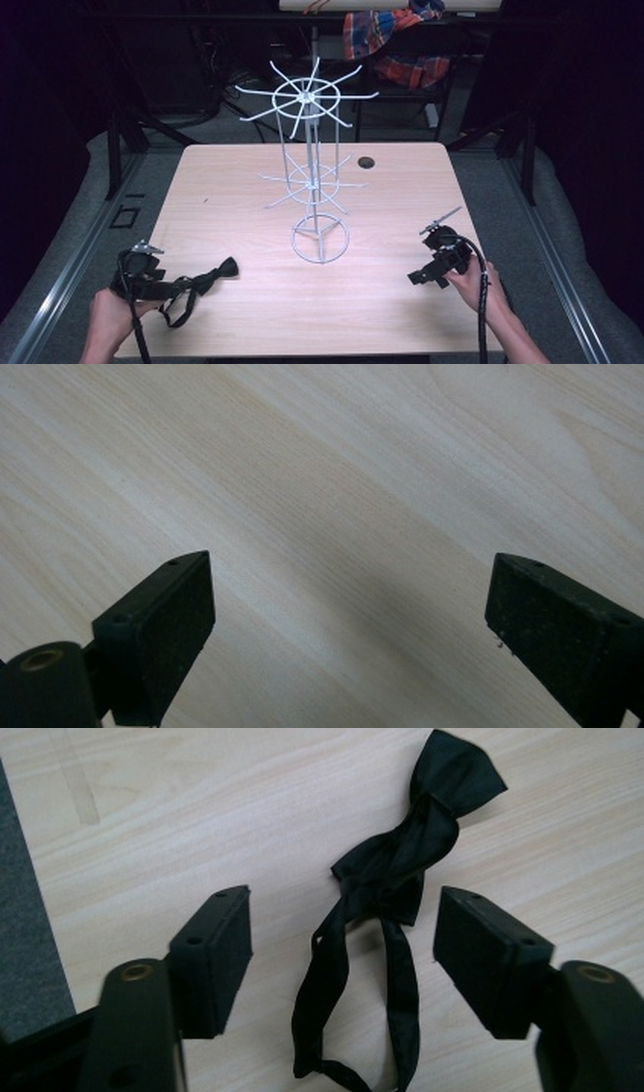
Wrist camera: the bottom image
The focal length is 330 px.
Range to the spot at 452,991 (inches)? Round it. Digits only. 6
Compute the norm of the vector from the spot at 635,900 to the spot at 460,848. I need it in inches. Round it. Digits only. 4
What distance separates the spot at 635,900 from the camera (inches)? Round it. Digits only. 7
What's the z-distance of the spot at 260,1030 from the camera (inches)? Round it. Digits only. 6
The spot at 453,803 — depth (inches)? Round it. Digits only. 7
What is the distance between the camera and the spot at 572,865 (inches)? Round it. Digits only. 7
